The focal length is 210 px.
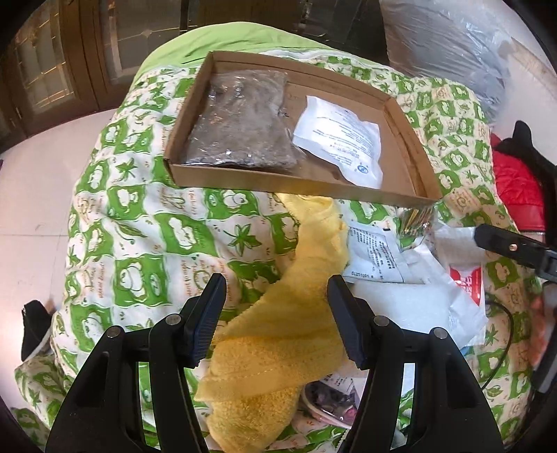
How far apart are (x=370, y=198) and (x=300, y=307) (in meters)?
0.142

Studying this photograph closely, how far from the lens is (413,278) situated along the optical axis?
15.2cm

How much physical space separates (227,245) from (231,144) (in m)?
0.079

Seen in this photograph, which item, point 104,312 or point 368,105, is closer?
point 104,312

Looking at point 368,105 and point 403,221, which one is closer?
point 403,221

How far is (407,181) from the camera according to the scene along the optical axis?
0.251m

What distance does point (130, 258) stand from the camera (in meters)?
0.124

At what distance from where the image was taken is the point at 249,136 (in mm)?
168

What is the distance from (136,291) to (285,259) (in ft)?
0.380

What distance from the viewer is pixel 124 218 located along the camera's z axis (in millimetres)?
141

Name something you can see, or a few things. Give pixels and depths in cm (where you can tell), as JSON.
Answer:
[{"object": "flat cardboard tray", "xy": [400, 118], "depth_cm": 26.4}, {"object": "red label", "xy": [466, 282]}, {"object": "yellow towel", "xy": [278, 341], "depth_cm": 11.2}, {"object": "dark clear-wrapped packet", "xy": [240, 121]}, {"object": "white printed pouch", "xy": [341, 143], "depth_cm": 21.5}, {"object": "red garment", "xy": [515, 188]}]

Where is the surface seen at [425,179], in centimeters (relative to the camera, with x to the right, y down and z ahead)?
(20.1, -6.5, 23.2)

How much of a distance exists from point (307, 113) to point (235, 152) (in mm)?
117

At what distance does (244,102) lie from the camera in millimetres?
180

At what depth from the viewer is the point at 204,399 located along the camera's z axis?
0.094 metres

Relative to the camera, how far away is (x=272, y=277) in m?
0.156

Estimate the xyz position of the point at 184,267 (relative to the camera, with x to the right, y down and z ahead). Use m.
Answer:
(-0.063, 0.027, 0.137)

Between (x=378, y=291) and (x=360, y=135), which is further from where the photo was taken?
(x=360, y=135)
